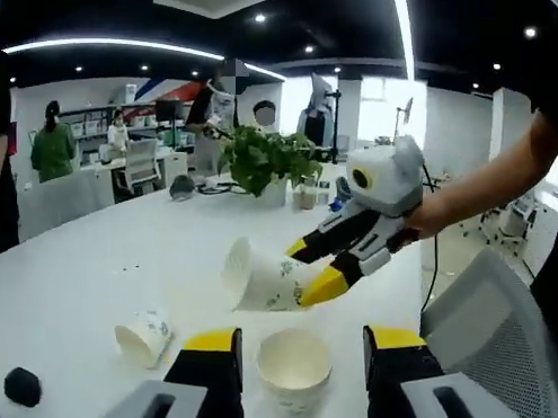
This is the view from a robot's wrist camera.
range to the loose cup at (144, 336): 9 inches
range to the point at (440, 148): 171 inches
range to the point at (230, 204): 37 inches
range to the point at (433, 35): 101 inches
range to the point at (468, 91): 147 inches
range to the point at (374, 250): 8 inches
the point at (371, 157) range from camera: 9 inches
